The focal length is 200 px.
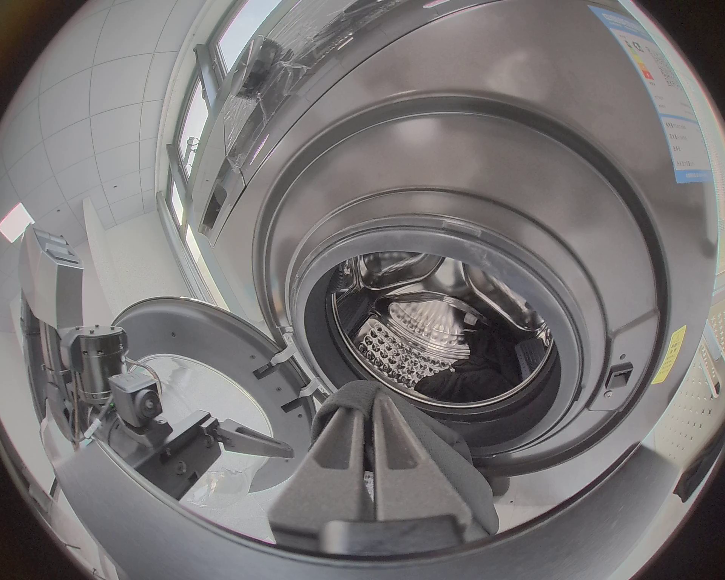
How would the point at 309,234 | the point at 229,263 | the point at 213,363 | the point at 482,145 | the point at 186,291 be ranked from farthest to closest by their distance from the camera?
the point at 186,291, the point at 229,263, the point at 213,363, the point at 309,234, the point at 482,145

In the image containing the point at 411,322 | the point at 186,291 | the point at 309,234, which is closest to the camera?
the point at 309,234

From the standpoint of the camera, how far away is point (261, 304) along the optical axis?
27.9 cm

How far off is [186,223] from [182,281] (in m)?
0.962

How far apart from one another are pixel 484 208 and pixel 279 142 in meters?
0.155

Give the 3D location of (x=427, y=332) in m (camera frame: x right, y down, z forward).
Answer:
(0.185, 0.122, 0.533)

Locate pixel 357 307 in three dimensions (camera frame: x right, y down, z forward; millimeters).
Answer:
(-13, 48, 516)

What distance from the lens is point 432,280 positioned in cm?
42.7

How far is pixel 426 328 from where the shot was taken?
0.532 m

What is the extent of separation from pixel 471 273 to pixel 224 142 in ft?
1.461

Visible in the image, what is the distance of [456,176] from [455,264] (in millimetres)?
318

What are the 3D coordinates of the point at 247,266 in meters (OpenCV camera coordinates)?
(-0.159, -0.032, 0.247)

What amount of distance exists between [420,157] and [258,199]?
0.158 metres

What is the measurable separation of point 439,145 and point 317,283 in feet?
0.521

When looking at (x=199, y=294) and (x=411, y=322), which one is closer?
(x=411, y=322)

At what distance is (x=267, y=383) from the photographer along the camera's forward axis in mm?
268

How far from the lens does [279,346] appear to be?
1.000ft

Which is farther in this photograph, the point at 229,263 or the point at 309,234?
the point at 229,263

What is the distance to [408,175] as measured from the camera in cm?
10.5

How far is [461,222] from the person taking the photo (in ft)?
0.333

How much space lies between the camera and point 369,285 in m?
0.553

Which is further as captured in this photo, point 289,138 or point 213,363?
point 213,363

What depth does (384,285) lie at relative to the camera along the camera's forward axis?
525 mm
